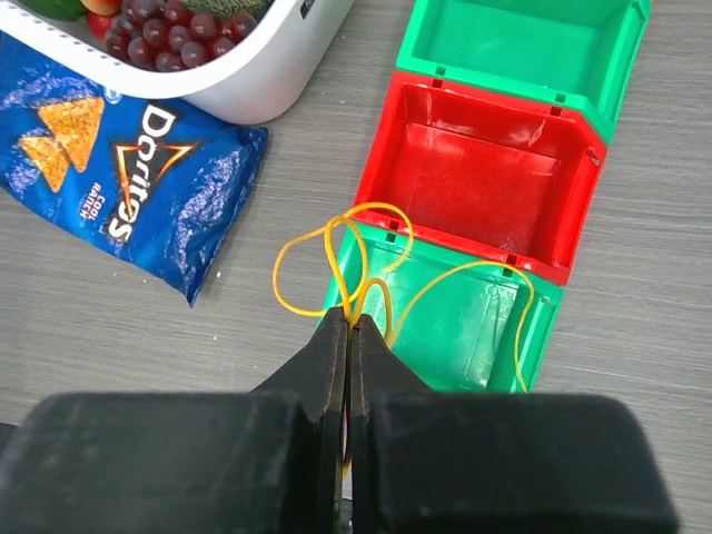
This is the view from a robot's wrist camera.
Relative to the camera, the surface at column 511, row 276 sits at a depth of 31 centimetres.
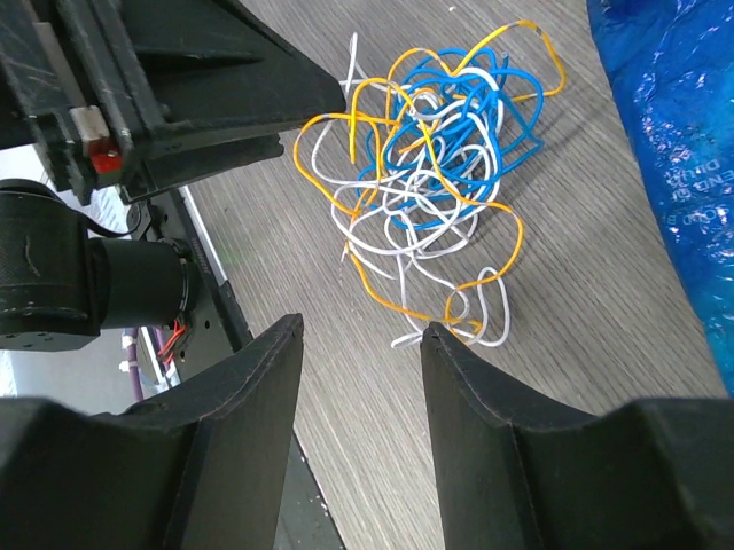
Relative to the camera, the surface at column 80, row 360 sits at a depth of 47 centimetres.
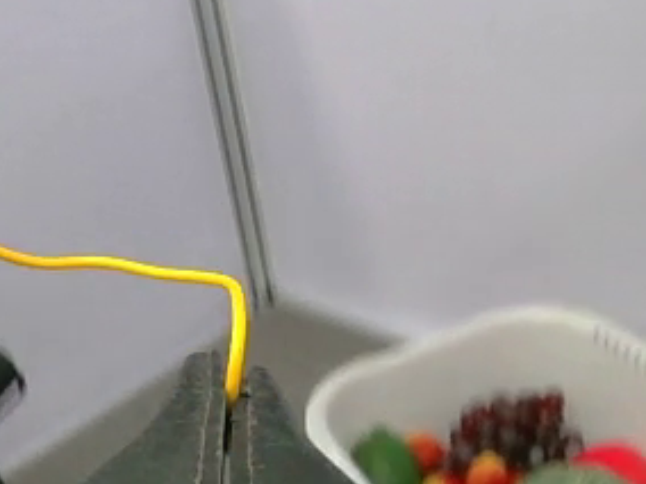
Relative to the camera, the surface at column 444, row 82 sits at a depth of 93 centimetres.
